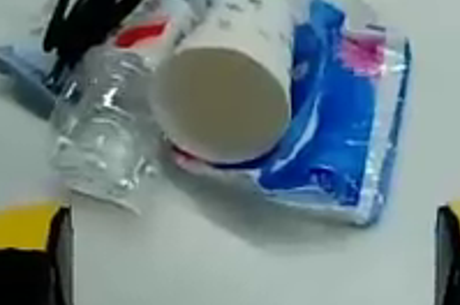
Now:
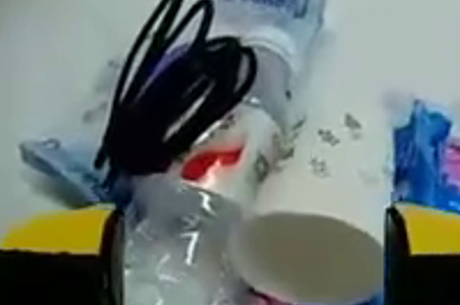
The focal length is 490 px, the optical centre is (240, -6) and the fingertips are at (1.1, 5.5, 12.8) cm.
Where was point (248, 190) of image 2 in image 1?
[168, 56]
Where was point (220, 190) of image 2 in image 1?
[145, 56]
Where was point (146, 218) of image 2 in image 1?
[84, 96]
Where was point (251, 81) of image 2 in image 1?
out of view
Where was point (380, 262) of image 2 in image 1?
[284, 114]
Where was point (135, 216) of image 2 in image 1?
[75, 97]
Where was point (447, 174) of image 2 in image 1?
[343, 59]
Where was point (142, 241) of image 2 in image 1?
[80, 115]
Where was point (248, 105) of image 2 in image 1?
out of view
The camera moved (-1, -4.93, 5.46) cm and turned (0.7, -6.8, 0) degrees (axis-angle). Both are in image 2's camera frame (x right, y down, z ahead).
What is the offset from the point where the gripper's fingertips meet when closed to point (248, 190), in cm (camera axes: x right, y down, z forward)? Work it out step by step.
Same point in image 1: (168, 56)
Lens distortion: too large to triangulate
Depth by eye ≈ 19.9 cm
Right of the camera ≈ 0.4 cm
Down from the camera ≈ 8.5 cm
Offset = (right, down, depth) - fingertips = (0.4, 8.5, 19.9) - (1.1, 5.5, 12.8) = (-0.7, 3.0, 7.1) cm
Between the fingers? no
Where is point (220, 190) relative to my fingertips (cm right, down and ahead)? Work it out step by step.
Same point in image 1: (145, 56)
Lens distortion: too large to triangulate
Depth by eye ≈ 19.6 cm
Right of the camera ≈ -0.8 cm
Down from the camera ≈ 8.4 cm
Offset = (right, down, depth) - fingertips = (-0.8, 8.4, 19.6) - (1.1, 5.5, 12.8) = (-1.9, 2.9, 6.8) cm
Between the fingers? no
